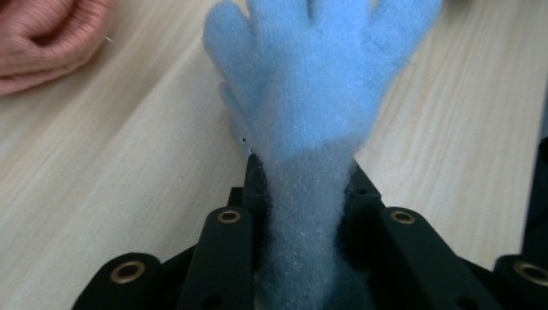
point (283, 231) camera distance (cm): 7.6
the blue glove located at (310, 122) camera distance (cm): 7.8
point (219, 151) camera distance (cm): 12.8
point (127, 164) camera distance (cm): 12.1
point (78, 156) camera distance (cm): 12.0
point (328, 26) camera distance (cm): 8.5
